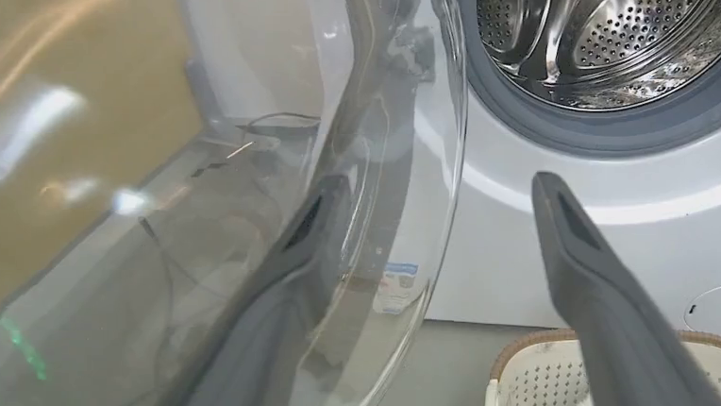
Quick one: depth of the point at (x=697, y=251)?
About 19.5in
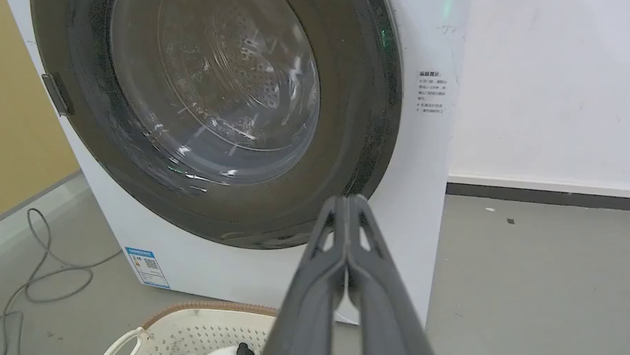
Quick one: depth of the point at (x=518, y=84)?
About 31.5in
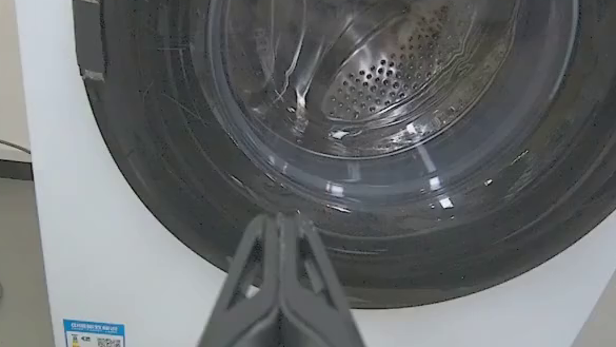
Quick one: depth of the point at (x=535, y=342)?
About 24.4in
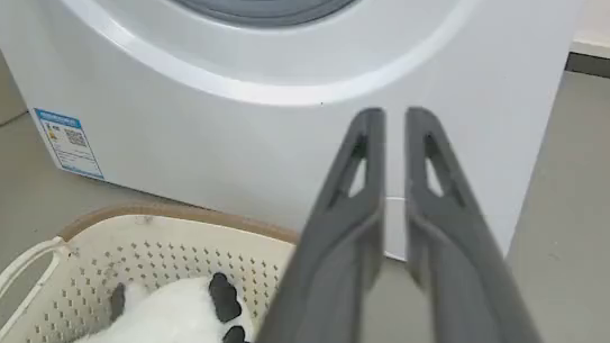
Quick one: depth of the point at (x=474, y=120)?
About 19.2in
